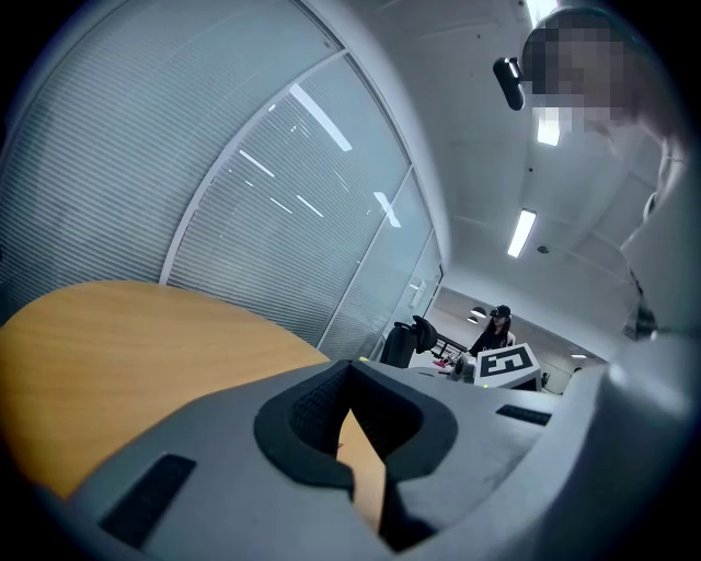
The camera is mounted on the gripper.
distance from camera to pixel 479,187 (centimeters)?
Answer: Roughly 209 cm from the viewpoint.
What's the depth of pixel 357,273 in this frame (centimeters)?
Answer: The depth is 132 cm.
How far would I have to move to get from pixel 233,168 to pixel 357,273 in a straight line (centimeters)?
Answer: About 105 cm.
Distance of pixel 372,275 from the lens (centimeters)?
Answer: I'd say 149 cm.
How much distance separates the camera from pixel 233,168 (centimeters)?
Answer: Around 53 cm.
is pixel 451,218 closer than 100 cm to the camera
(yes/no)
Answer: no
